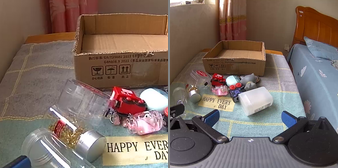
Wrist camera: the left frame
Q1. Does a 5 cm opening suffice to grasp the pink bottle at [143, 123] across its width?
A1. Yes.

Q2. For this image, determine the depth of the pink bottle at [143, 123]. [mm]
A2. It's about 306 mm away.

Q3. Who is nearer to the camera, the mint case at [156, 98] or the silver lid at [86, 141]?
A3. The nearer one is the silver lid.

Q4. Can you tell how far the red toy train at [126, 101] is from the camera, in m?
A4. 0.32 m, roughly.

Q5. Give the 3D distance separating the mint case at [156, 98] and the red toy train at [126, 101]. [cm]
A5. I'd say 6 cm.

